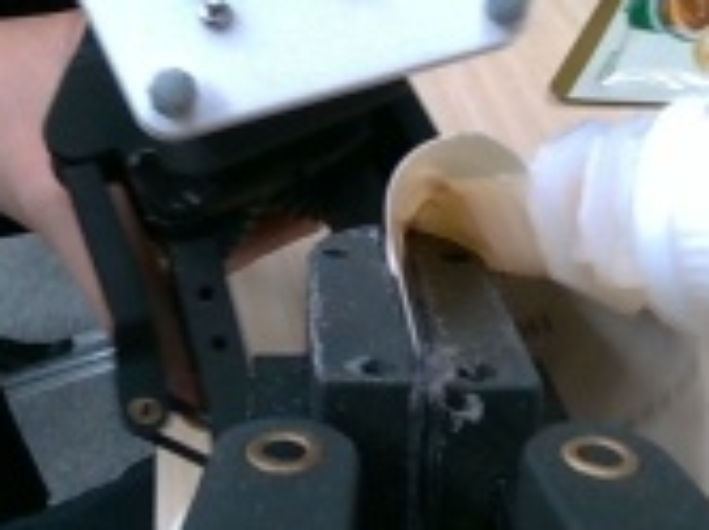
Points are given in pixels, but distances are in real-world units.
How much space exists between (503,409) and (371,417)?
0.011m

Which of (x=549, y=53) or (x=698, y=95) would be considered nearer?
(x=698, y=95)

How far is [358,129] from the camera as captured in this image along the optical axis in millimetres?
186

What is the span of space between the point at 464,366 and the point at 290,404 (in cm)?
1.8

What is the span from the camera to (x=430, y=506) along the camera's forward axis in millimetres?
79

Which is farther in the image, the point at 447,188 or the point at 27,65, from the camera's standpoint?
the point at 27,65

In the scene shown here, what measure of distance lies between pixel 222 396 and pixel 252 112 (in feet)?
0.247

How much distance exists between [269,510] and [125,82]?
7.4cm

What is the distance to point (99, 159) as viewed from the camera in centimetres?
17.3

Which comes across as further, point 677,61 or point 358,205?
point 677,61

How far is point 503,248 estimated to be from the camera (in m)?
0.106

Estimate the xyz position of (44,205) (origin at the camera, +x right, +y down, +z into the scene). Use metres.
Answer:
(-0.073, -0.014, 0.214)

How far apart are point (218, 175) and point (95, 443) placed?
1110 millimetres

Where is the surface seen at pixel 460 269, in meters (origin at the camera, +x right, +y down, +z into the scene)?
(0.011, 0.000, 0.101)

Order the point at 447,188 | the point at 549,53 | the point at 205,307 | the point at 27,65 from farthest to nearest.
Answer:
the point at 549,53 > the point at 27,65 > the point at 205,307 > the point at 447,188

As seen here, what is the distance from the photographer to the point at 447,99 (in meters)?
0.380

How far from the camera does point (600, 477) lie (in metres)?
0.070

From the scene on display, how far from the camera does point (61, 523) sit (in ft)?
1.035

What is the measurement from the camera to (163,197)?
172 mm

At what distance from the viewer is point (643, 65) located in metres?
0.344

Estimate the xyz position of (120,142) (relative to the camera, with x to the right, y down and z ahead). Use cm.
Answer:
(-4.4, -2.3, 17.1)

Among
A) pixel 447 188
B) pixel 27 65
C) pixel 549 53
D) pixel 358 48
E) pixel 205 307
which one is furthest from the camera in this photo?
pixel 549 53

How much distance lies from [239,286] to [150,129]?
214 mm
